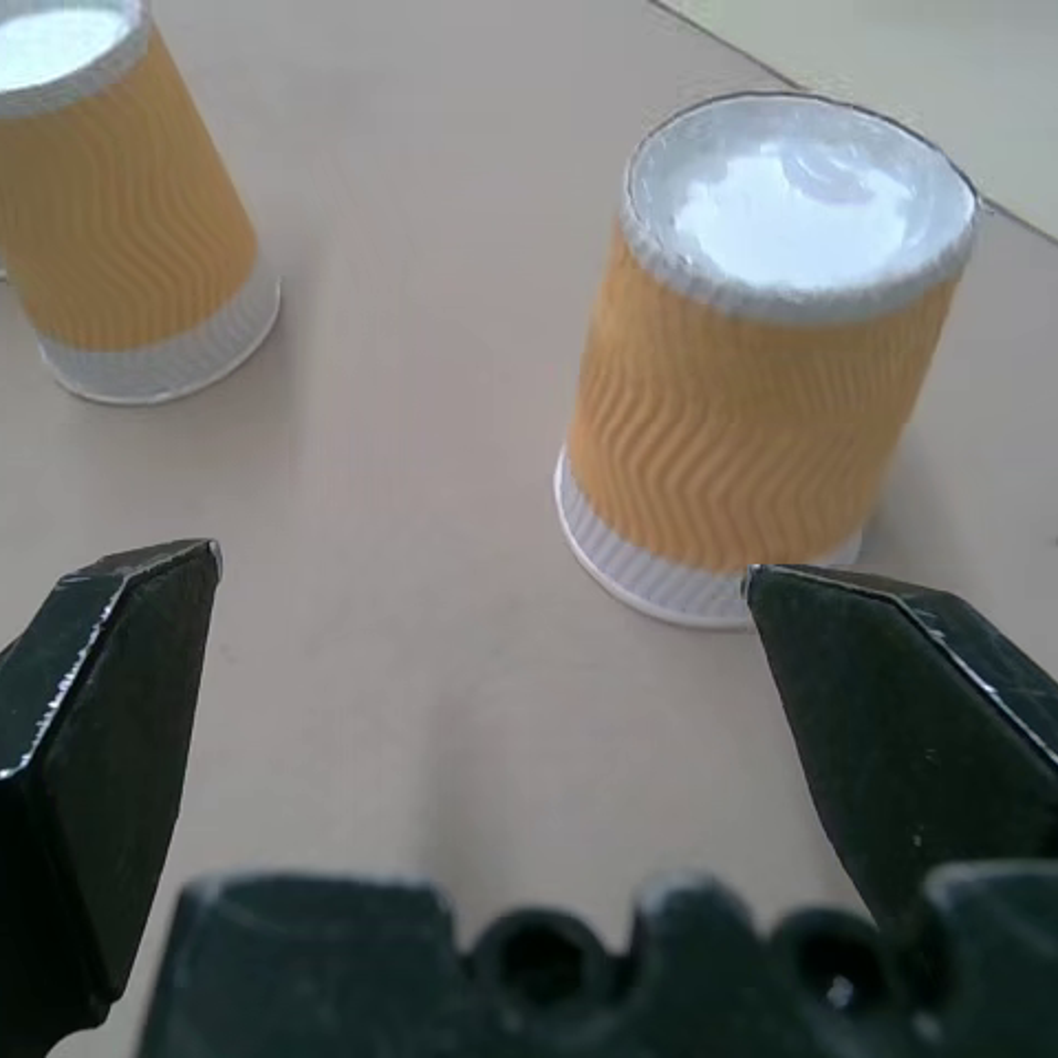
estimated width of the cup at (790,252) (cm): 5.8
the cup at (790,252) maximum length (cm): 10.4
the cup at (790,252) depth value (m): 0.137
